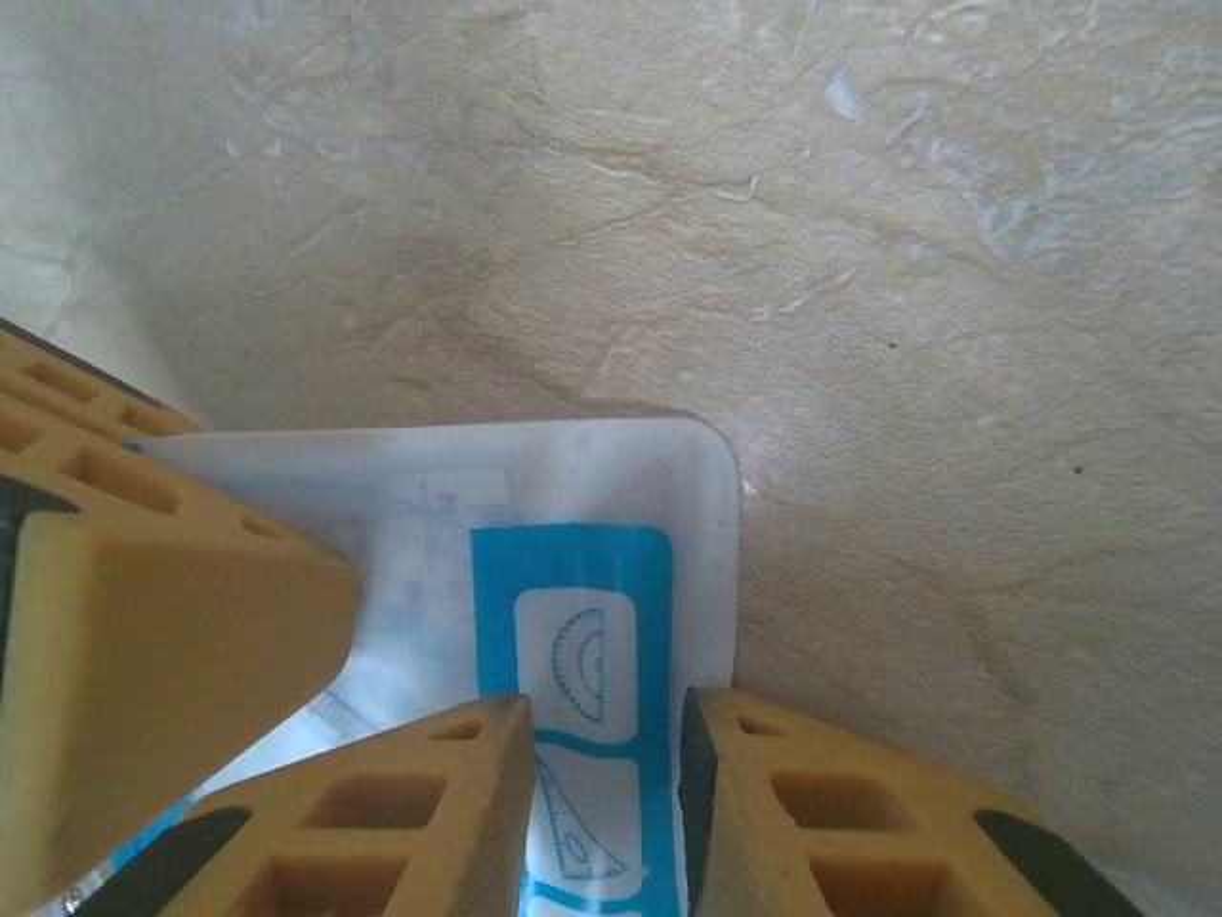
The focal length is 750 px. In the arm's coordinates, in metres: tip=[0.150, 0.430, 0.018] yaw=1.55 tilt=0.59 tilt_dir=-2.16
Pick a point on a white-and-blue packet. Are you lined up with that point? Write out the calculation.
White-and-blue packet: at (611, 575)
Spot straight below the gripper: (612, 725)
Error right in the picture ≈ 0.000 m
Error up in the picture ≈ 0.019 m
Picture right, in the arm's axes = (cos(yaw), sin(yaw)) = (cos(1.55), sin(1.55)) = (0.021, 1.000)
Picture up, in the arm's axes = (-sin(yaw), cos(yaw)) = (-1.000, 0.021)
Move = error right × picture right + error up × picture up = 0.000 × (0.021, 1.000) + 0.019 × (-1.000, 0.021) = (-0.019, 0.000) m
Goal = tip + move = (0.150, 0.430) + (-0.019, 0.000) = (0.131, 0.430) m
Distance to move = √((-0.019)² + 0.000²) = 0.019 m
Lined up (within 0.02 m)? 0.019 < 0.02, so yes
